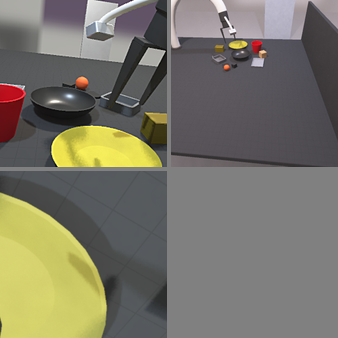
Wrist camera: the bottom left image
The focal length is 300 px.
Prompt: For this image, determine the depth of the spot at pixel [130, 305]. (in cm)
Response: Roughly 22.0 cm from the viewpoint.

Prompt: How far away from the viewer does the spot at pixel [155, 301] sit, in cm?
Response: Looks like 21.8 cm.

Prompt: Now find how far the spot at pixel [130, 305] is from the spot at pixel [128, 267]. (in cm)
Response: Approximately 3.2 cm.

